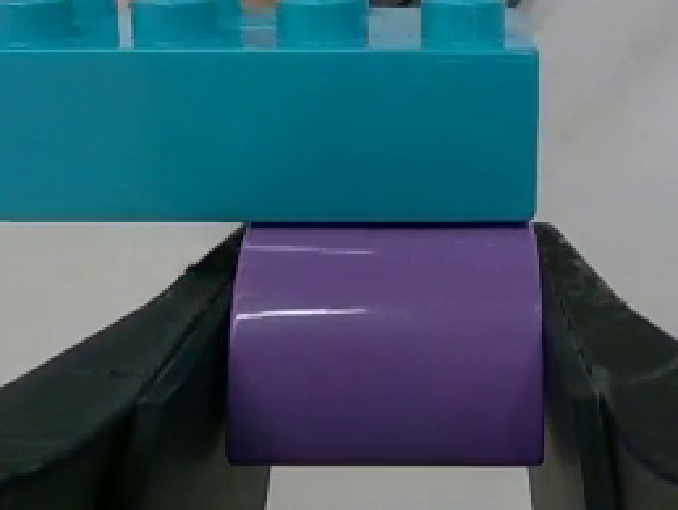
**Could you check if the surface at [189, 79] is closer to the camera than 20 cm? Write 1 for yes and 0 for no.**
1

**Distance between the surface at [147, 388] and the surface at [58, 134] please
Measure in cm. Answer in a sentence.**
They're about 3.3 cm apart.

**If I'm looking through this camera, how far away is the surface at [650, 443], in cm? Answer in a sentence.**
The camera is 7.1 cm from the surface at [650, 443].

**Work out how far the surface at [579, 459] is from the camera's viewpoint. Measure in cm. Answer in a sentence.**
It's about 7.9 cm away.

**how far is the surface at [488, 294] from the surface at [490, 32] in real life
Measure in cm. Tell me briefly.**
Estimated: 2.7 cm.

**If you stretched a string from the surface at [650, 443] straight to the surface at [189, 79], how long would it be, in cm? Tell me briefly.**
Estimated: 5.9 cm.

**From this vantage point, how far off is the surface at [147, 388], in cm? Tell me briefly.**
9.1 cm.

